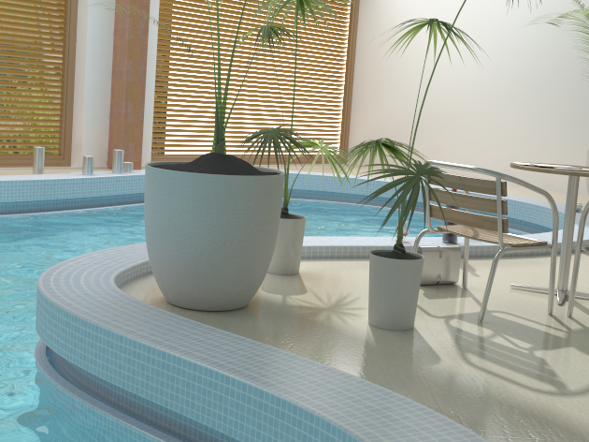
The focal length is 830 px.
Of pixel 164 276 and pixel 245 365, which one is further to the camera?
pixel 164 276

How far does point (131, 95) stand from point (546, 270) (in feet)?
19.7

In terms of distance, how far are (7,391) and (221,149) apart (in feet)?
4.62

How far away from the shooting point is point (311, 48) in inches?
524

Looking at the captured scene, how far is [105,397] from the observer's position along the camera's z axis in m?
3.37

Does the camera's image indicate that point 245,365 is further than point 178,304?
No

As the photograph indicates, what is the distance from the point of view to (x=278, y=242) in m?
4.70

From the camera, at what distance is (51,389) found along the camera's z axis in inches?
135

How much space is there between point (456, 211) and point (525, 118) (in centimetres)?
802

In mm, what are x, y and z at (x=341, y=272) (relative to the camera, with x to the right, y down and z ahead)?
(278, 305, 4921)

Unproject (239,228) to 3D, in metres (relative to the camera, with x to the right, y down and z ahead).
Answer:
(-0.24, 0.03, 3.67)

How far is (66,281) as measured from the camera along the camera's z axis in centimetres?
385

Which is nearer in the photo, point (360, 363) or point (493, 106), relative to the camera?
point (360, 363)

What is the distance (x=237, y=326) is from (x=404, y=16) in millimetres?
10307

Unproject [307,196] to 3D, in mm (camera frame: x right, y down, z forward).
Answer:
(162, -322, 10721)

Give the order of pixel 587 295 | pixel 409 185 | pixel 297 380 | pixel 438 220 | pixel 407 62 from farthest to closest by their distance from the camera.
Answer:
pixel 407 62
pixel 438 220
pixel 587 295
pixel 409 185
pixel 297 380

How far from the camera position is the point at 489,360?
3.41 m

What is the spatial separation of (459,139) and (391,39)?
205 cm

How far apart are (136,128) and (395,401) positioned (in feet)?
26.2

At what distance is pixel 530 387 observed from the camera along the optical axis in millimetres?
3107

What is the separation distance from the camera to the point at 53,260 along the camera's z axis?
5878mm

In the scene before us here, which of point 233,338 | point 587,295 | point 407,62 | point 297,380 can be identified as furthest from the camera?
point 407,62

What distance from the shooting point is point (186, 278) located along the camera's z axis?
3716 millimetres
